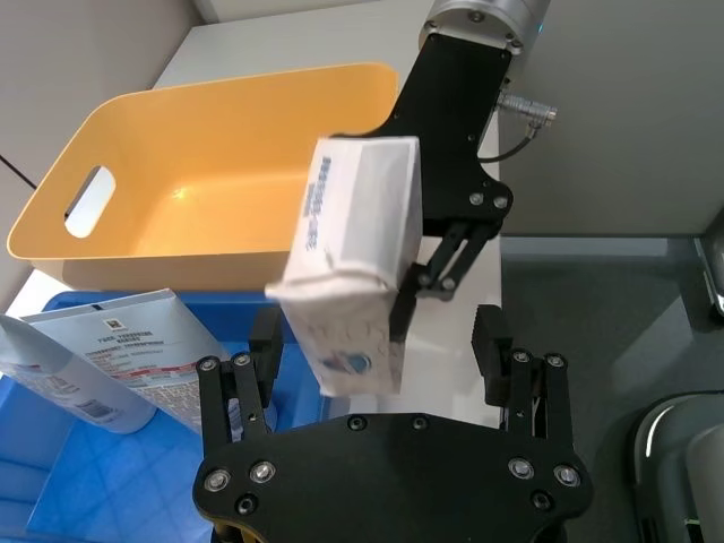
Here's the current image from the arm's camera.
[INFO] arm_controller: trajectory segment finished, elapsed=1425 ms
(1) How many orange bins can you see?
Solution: There is one orange bin.
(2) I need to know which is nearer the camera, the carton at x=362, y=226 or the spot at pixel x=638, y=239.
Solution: the carton at x=362, y=226
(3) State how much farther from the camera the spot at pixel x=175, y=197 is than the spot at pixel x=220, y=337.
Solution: 4.3 in
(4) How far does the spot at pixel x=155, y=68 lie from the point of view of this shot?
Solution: 25.7 in
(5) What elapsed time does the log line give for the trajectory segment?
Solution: The log line gives an elapsed time of 1425 ms.
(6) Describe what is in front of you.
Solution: Another robot arm with a black gripper is holding a whitish package with blue markings above a white surface. An orange bin sits behind it, and a blue bin at the lower left has a pale bottle and a pale packet in it. The black jaws of my own gripper are at the bottom of the view, and there is a dark grey floor on the right.
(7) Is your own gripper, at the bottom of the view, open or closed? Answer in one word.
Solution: Open
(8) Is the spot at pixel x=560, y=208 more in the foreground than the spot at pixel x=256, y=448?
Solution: no
